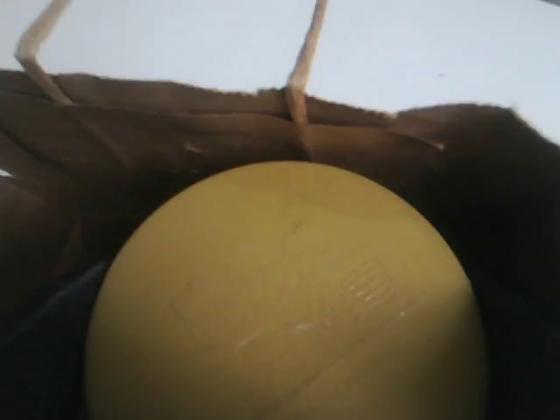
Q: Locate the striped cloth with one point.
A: The camera can't see the striped cloth from here.
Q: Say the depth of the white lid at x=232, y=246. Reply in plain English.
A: There isn't a white lid in this view.
